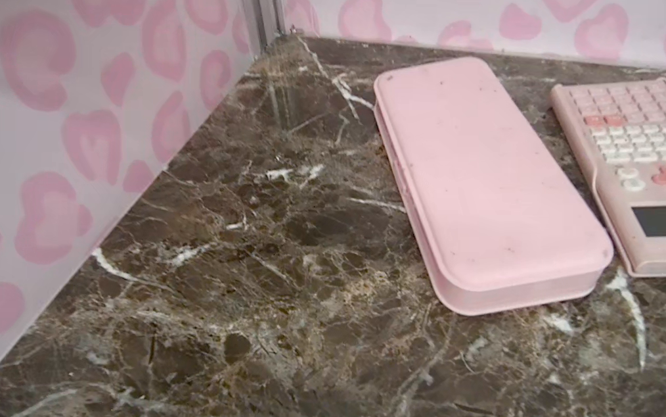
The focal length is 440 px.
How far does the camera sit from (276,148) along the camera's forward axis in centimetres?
36.3

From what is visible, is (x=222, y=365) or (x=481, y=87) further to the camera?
(x=481, y=87)

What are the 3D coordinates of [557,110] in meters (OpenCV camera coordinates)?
(0.166, -0.067, 0.342)

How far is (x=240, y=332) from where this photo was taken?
24.7 centimetres

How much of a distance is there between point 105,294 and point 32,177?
0.102 meters

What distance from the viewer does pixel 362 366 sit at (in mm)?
227

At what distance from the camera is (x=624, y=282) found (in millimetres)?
249

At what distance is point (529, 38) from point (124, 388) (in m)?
0.431

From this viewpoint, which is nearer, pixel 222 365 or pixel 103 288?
pixel 222 365

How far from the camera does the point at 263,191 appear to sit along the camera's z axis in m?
0.328

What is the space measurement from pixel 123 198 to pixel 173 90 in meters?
0.108

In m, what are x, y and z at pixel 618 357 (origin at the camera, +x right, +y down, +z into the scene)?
(0.141, 0.070, 0.219)

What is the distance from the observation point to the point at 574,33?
0.418 meters

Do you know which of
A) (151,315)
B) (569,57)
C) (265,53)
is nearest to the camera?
(151,315)

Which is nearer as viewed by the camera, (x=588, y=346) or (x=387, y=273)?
(x=588, y=346)

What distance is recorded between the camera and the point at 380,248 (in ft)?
0.922

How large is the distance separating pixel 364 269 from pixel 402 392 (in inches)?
3.01

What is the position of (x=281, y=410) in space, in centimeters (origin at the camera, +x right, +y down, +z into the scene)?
(-2.7, 9.6, 21.4)

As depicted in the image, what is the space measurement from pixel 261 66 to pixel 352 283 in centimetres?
27.3

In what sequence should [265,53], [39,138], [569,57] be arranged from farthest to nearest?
[265,53] > [569,57] > [39,138]

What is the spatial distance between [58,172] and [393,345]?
0.271 metres

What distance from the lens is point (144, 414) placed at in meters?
0.218

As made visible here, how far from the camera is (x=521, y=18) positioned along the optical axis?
0.428m
